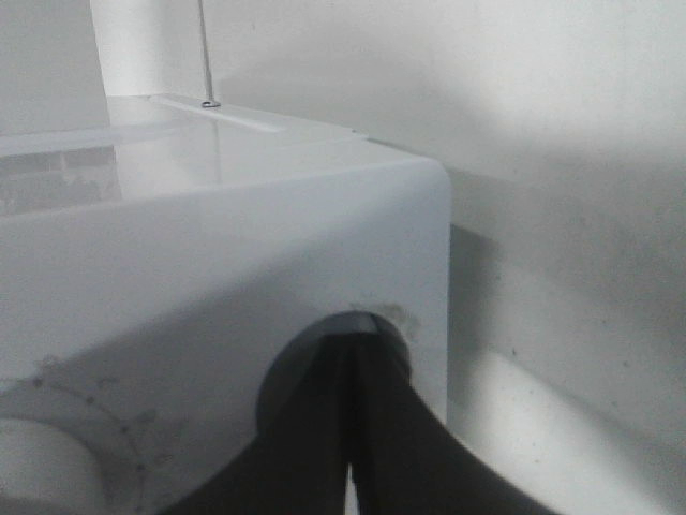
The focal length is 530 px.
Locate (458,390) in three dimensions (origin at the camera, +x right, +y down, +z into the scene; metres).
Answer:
(0.033, 0.043, 0.152)

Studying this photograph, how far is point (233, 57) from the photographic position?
28.8 cm

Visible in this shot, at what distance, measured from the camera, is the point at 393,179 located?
10.2cm

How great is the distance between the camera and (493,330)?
13.5cm

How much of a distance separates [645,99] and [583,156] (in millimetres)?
15

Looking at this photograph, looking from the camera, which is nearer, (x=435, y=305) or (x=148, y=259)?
(x=148, y=259)

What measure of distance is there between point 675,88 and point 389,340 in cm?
6.6

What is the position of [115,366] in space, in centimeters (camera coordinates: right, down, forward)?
(-3.6, 2.0, 8.5)

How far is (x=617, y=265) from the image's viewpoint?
0.099 meters

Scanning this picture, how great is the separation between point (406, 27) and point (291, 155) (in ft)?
0.193

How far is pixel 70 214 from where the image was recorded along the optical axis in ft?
0.253

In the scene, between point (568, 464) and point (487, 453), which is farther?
point (487, 453)

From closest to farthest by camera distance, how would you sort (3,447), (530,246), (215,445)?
(3,447) < (215,445) < (530,246)

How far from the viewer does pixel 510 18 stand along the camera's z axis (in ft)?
0.371

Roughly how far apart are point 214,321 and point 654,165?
0.256 ft

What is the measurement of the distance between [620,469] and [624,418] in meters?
0.011

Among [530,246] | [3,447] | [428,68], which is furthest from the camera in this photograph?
[428,68]

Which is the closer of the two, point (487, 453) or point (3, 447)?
point (3, 447)

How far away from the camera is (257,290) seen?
0.306ft

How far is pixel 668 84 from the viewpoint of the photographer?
8.6 cm

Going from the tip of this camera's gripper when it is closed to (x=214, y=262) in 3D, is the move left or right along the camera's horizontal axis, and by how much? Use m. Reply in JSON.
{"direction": "left", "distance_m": 0.021}

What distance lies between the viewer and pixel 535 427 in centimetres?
12.7

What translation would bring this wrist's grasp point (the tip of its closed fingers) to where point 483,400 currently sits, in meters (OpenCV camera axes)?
(0.037, 0.012, 0.022)

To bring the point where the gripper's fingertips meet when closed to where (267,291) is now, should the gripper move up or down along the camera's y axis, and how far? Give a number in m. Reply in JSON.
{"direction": "up", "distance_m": 0.022}

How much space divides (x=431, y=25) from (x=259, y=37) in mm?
135

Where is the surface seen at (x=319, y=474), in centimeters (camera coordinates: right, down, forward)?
(-0.3, 3.0, 6.8)

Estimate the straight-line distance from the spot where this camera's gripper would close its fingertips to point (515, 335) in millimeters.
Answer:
42
